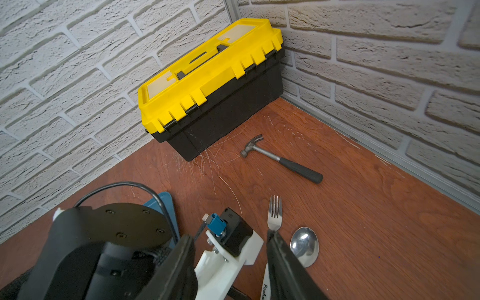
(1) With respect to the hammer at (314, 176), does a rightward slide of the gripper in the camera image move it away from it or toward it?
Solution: toward it
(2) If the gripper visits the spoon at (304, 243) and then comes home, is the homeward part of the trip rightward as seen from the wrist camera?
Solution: no
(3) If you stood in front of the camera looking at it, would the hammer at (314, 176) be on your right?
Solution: no
